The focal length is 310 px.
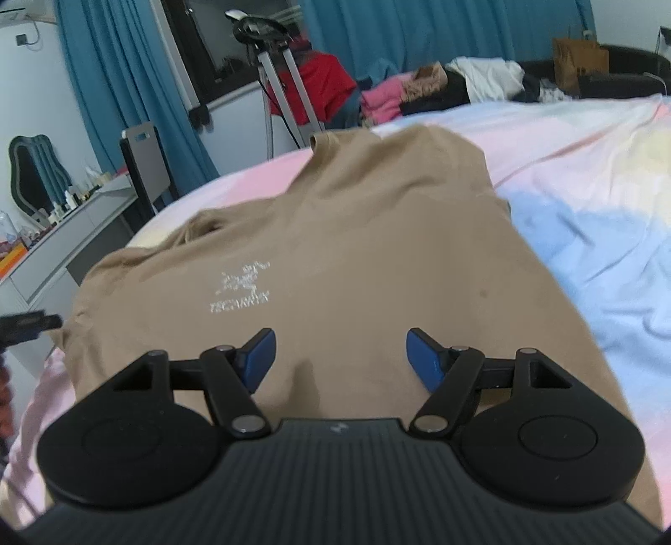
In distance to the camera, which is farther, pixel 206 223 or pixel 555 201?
pixel 206 223

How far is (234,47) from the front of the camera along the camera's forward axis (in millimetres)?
1425

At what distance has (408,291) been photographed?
20.3 cm

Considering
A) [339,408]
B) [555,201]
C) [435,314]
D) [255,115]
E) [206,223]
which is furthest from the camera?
[255,115]

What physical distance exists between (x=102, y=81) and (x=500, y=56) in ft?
7.519

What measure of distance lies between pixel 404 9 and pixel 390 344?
1608 millimetres

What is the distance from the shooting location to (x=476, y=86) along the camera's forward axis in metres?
0.928

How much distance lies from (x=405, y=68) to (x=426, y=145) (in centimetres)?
131.7

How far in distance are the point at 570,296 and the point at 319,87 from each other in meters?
1.205

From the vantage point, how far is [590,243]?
192 millimetres

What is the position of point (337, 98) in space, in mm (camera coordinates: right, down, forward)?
(-20, -648, 1135)

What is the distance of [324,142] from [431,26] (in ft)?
4.588

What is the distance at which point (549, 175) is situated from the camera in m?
0.279

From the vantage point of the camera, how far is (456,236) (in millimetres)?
220

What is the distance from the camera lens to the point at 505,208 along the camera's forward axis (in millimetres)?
229

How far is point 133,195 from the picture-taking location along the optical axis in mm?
1373

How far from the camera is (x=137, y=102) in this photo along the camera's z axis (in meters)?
1.345

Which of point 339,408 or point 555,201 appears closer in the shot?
point 339,408

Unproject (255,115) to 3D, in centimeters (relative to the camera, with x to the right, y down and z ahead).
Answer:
(-47.0, -78.1, 152.1)

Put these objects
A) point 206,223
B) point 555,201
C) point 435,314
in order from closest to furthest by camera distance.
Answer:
point 435,314
point 555,201
point 206,223

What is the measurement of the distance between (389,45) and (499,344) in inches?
60.56

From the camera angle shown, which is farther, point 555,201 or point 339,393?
point 555,201

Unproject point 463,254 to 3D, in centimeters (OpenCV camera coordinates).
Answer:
(8.5, -0.4, 20.7)
